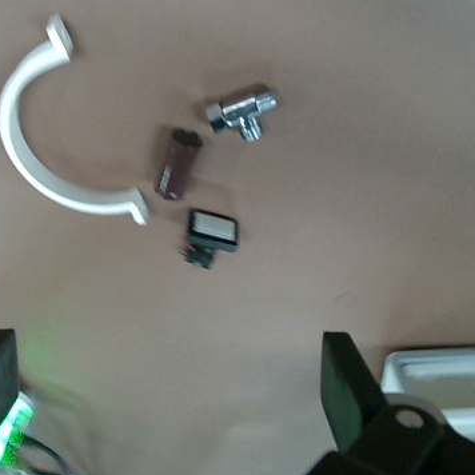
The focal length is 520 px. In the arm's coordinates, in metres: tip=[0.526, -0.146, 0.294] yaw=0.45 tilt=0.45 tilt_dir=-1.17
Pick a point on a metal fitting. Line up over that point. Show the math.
Metal fitting: at (240, 111)
Going straight down, the gripper lands at: (195, 52)
Error right in the picture ≈ 0.038 m
Error up in the picture ≈ -0.046 m
Picture right, in the arm's axes = (cos(yaw), sin(yaw)) = (cos(0.45), sin(0.45)) = (0.900, 0.435)
Picture up, in the arm's axes = (-sin(yaw), cos(yaw)) = (-0.435, 0.900)
Move = error right · picture right + error up · picture up = 0.038 · (0.900, 0.435) + (-0.046) · (-0.435, 0.900) = (0.054, -0.025) m
New position = tip + move = (0.526, -0.146) + (0.054, -0.025) = (0.580, -0.171) m
Distance to move = √(0.054² + (-0.025)²) = 0.060 m
Lined up already (within 0.02 m)? 0.060 ≥ 0.02, so no
